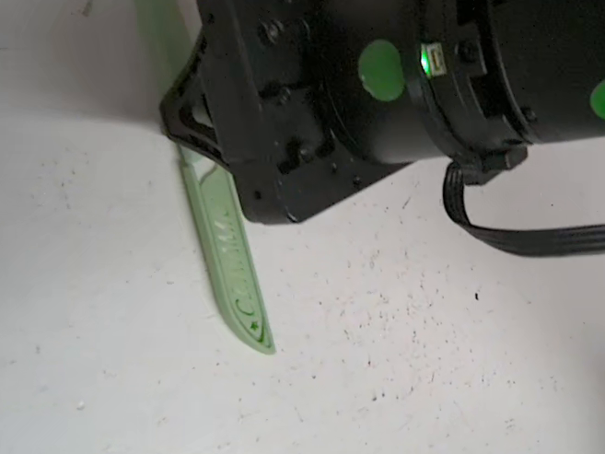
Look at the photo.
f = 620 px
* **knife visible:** true
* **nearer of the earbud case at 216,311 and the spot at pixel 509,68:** not in view
